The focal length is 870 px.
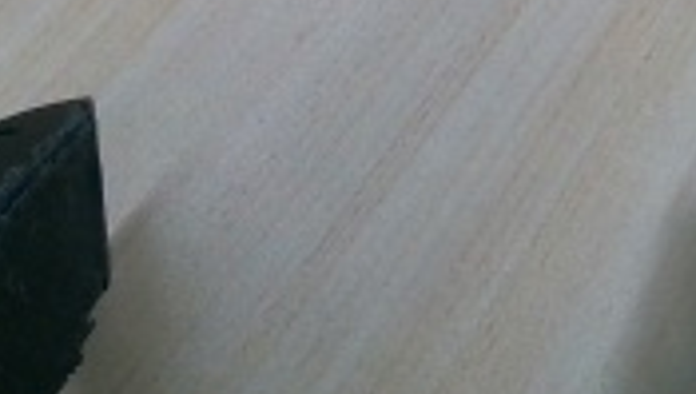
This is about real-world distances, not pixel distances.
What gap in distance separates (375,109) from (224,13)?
2.6 centimetres

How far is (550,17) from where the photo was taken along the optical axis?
11.7cm

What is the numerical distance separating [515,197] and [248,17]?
0.044m

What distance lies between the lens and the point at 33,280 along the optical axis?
0.246 feet

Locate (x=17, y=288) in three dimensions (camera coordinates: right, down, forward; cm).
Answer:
(-2.7, 0.7, 7.2)

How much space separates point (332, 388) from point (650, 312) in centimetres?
3.8

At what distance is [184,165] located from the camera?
11.0 cm

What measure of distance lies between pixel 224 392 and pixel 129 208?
2.5cm

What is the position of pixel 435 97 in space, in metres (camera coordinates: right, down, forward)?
(0.012, -0.013, 0.113)

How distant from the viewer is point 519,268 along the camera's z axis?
4.12 inches

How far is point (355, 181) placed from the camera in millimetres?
109

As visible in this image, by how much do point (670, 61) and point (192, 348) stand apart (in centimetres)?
7.2

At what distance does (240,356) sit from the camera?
0.102 meters

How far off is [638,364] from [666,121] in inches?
1.25

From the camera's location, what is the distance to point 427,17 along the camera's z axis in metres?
0.117

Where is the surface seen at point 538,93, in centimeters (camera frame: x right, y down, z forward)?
(2.5, -1.4, 11.3)

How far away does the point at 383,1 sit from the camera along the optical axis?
0.389 feet

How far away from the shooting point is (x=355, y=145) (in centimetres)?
11.1
